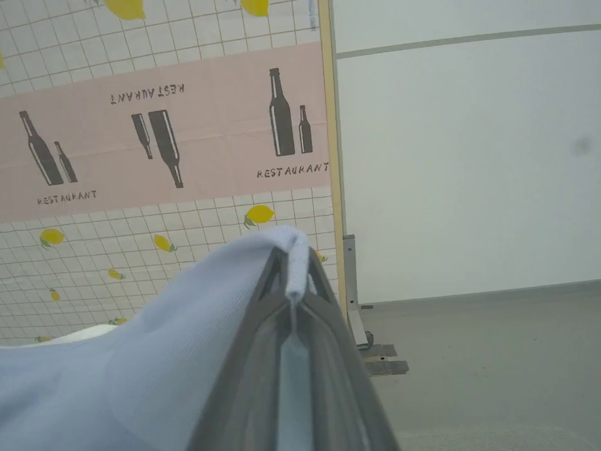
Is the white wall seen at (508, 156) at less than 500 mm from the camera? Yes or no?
no
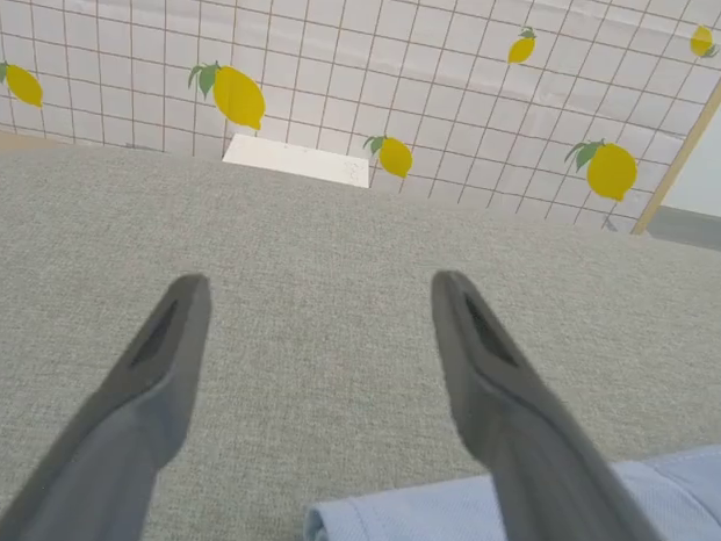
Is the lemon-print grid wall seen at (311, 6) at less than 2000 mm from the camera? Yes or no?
yes
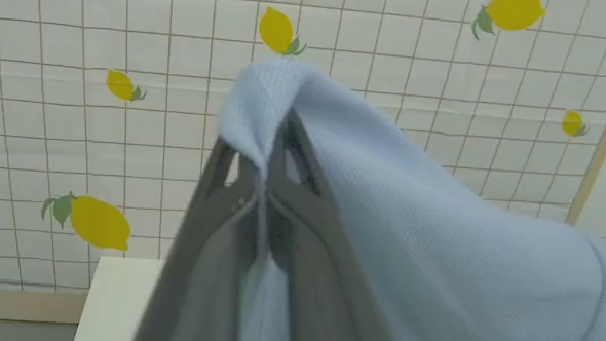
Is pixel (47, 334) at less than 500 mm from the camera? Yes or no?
no
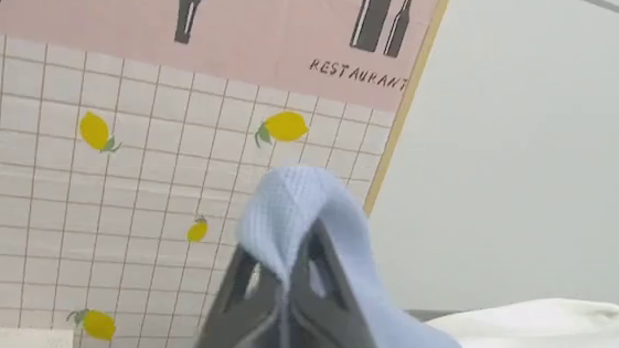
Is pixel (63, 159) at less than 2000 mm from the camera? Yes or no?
yes
